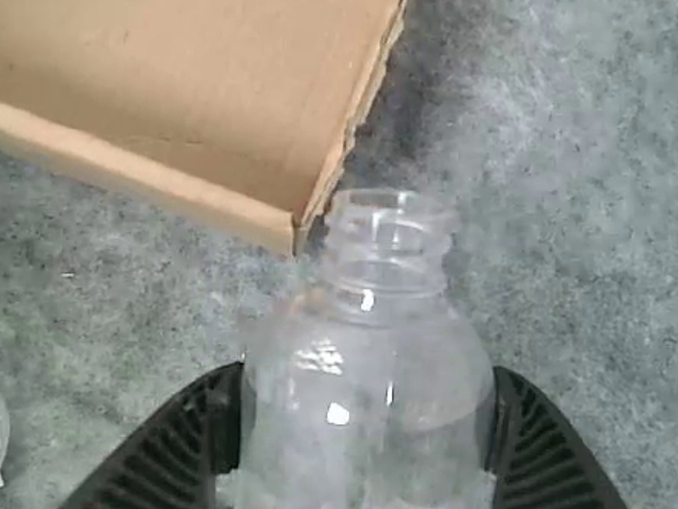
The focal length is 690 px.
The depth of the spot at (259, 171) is 7.2 inches.
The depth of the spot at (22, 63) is 7.4 inches.
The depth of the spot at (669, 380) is 7.2 inches.
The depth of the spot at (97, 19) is 7.4 inches.
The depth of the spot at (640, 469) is 7.0 inches.
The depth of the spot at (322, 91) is 7.4 inches.
